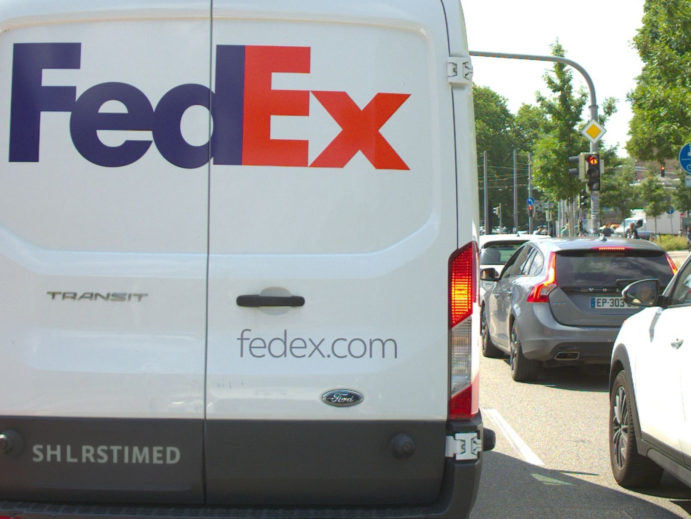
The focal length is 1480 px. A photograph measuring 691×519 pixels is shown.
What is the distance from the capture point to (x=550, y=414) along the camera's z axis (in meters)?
12.5

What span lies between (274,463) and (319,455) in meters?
0.16

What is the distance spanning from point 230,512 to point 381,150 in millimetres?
1364

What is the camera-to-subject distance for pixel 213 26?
5.20 metres

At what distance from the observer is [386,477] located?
5.11 metres

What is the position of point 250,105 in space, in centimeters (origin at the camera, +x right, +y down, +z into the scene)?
(-33, -54, 520)

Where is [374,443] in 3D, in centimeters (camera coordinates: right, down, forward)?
(10, 63, 510)

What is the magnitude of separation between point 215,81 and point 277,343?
36.9 inches

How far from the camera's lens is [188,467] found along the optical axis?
5.03m

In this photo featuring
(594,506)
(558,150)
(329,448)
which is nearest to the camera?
(329,448)

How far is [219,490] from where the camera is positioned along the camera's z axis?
16.7 feet

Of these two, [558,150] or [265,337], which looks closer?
[265,337]

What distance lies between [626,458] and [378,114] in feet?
14.4

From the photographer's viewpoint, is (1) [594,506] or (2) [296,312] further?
(1) [594,506]

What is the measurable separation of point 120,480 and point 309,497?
0.67 m

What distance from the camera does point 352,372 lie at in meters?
5.16

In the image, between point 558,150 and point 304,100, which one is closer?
point 304,100

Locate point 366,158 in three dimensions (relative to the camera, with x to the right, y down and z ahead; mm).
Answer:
(74, -353, 5198)

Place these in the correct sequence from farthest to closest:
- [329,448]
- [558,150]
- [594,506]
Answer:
1. [558,150]
2. [594,506]
3. [329,448]

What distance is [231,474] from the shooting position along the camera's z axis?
5.10 metres

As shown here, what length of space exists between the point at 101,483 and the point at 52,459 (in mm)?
190

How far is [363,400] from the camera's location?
5.13 metres

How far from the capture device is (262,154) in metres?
5.22
